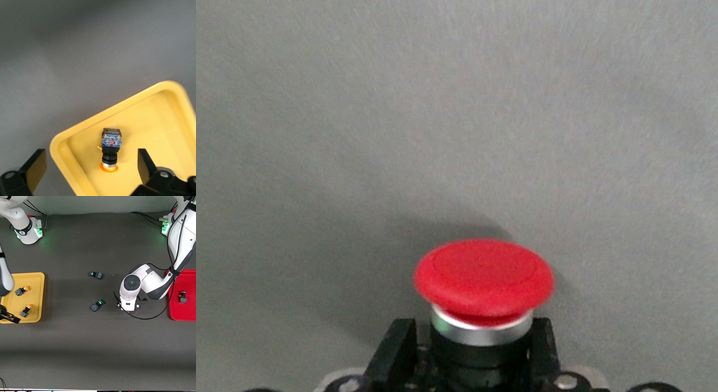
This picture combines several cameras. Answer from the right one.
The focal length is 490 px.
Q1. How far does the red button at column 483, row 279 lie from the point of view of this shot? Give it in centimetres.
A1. About 13.6 cm

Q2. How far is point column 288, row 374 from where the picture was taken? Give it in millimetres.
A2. About 186 mm

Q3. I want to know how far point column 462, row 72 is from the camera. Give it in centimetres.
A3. About 15.3 cm

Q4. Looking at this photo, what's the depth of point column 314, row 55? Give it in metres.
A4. About 0.158 m

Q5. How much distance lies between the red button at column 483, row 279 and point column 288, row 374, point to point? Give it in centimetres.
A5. About 9.5 cm

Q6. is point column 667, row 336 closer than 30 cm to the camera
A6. Yes

